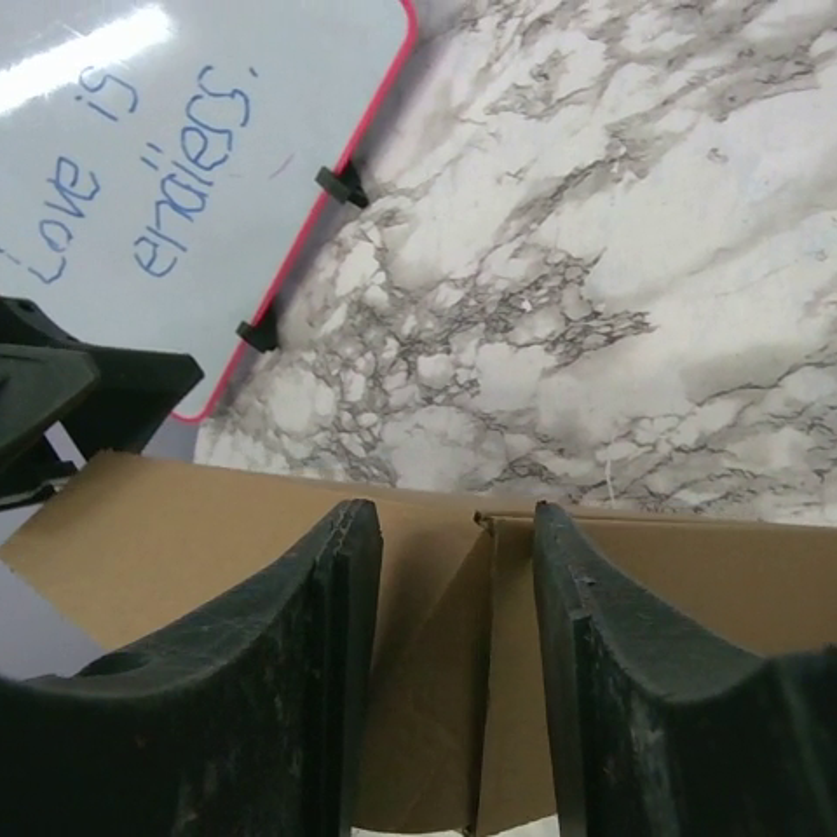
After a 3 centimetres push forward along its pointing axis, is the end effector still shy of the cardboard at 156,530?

yep

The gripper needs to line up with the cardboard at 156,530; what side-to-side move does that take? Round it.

0.09 metres to the left or so.

